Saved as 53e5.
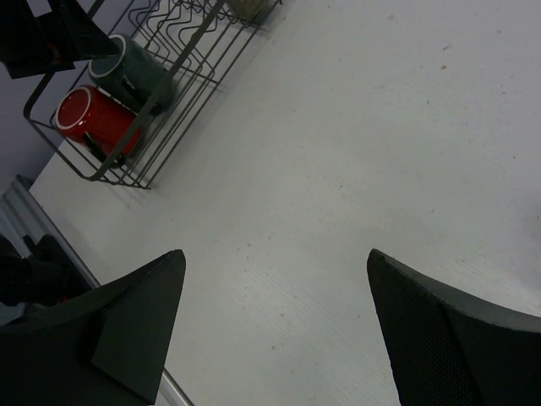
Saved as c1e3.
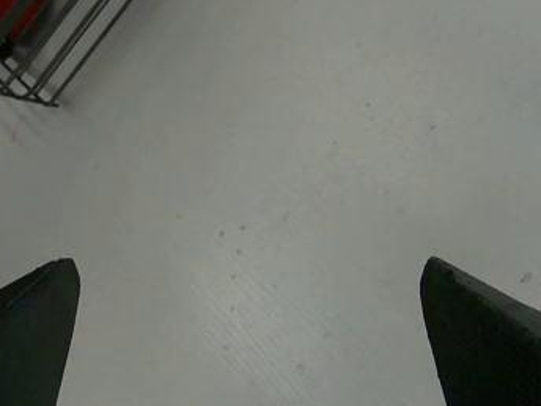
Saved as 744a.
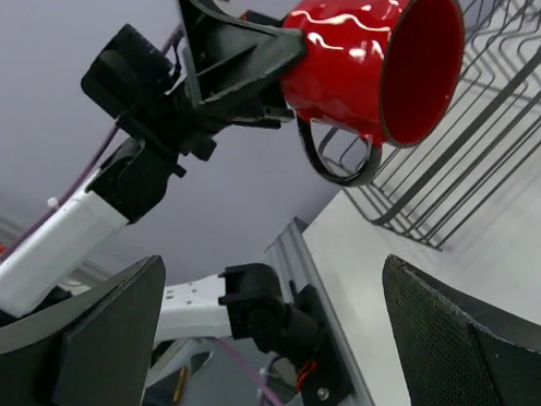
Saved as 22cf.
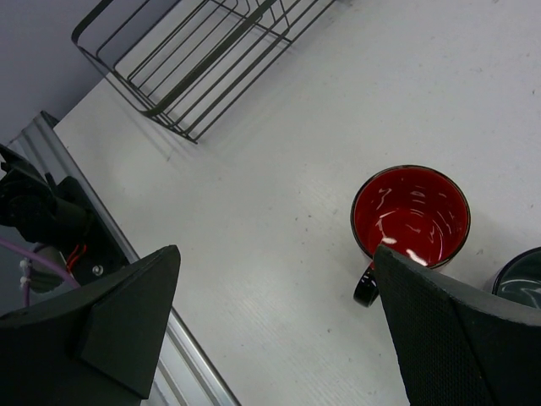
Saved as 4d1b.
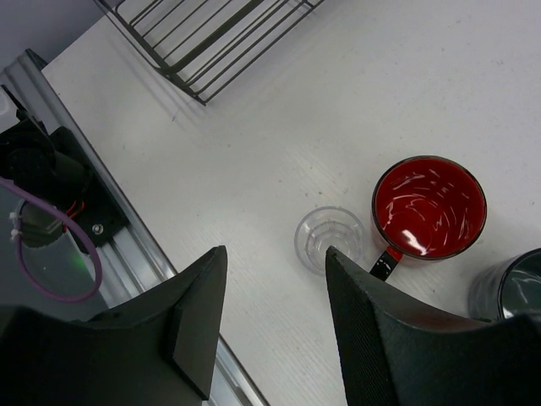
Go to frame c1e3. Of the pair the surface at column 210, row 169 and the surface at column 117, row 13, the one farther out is the surface at column 117, row 13.
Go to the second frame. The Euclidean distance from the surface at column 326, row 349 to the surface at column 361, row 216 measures 8.1 cm.
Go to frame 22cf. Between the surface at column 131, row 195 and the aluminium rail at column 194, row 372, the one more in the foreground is the aluminium rail at column 194, row 372.
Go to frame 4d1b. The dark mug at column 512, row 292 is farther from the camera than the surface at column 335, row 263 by 17.5 cm.
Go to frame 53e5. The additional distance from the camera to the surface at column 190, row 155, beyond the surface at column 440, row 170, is 15.1 cm.
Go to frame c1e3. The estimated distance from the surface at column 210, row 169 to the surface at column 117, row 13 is 17.0 cm.
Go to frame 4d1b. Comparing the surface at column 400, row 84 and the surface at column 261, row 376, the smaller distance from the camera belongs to the surface at column 261, row 376.
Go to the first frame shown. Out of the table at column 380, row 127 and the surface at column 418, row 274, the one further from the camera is the table at column 380, row 127.
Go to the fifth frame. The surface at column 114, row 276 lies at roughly 40.4 cm from the camera.
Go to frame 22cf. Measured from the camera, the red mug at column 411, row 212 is 32.8 cm away.
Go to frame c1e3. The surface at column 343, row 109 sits 39.7 cm from the camera.
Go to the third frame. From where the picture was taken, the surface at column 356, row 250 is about 61.8 cm away.
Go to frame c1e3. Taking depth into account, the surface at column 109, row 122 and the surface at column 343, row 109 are 18.5 cm apart.
